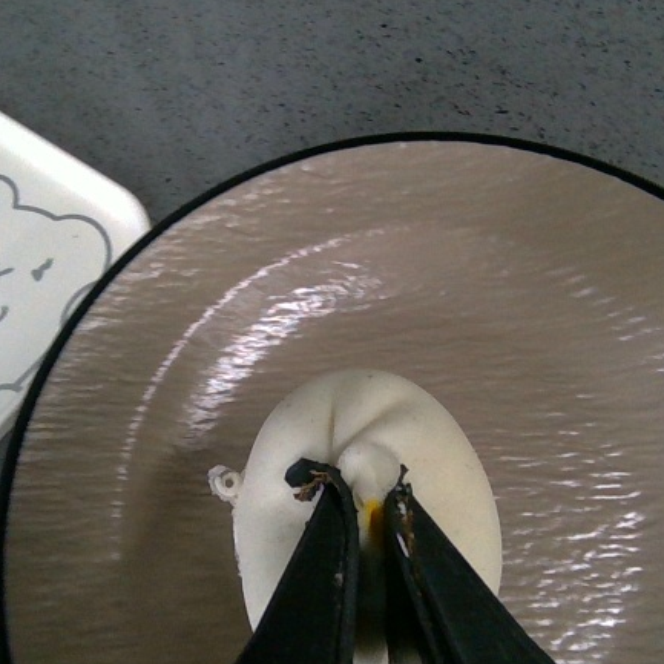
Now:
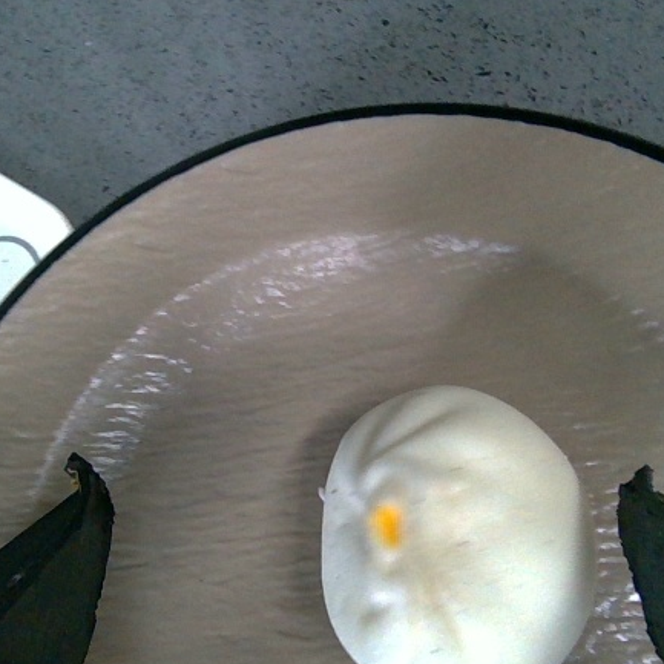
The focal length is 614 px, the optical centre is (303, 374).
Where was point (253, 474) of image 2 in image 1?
hidden
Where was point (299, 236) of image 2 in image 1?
[362, 232]
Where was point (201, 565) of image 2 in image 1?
hidden
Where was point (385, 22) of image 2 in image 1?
[418, 59]
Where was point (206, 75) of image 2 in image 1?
[260, 89]
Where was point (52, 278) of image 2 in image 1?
[158, 249]
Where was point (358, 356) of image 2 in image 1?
[405, 332]
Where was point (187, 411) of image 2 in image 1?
[262, 369]
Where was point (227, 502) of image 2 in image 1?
hidden
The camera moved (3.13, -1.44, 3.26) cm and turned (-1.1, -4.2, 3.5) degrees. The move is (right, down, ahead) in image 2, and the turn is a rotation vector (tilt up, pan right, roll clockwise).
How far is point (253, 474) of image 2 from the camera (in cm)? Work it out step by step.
Match in image 1: hidden, so can't triangulate
Depth by eye ≈ 15.3 cm
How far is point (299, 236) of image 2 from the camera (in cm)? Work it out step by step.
Match in image 1: (362, 232)
Lens distortion: small
Corrected for the turn = (362, 232) rotated by (1.1, 4.2, -3.5) degrees = (399, 213)
Parallax in x = 399 - 299 = 100 px
Pixels from centre = 399 - 303 = 96 px
Depth = (focal length * move right - pixels from centre * move ahead) / parallax = (614 * 3.13 - 96 * 3.26) / 100 = (1921.82 - 312.96) / 100 = 1608.86 / 100 = 16.1 cm
